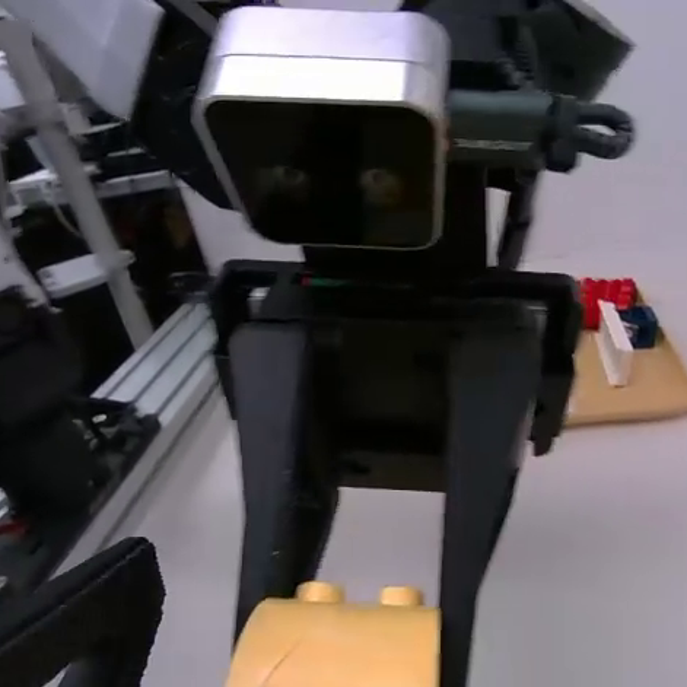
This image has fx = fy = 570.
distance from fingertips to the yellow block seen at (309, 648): 0.9 inches.
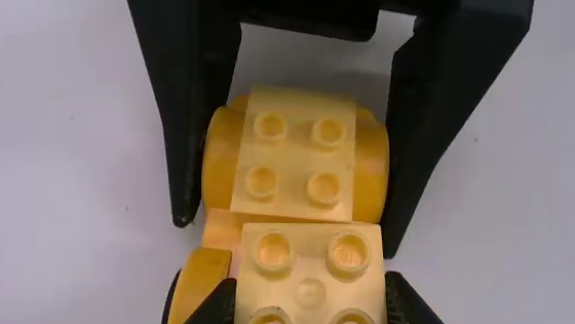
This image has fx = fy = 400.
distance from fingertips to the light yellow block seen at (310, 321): 0.6 inches.
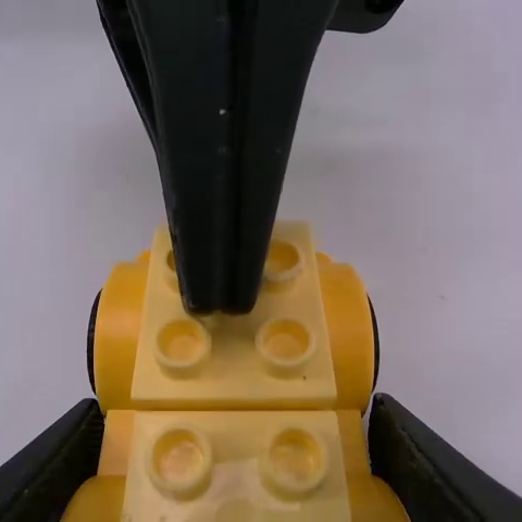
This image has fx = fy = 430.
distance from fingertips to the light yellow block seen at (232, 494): 1.5 inches.
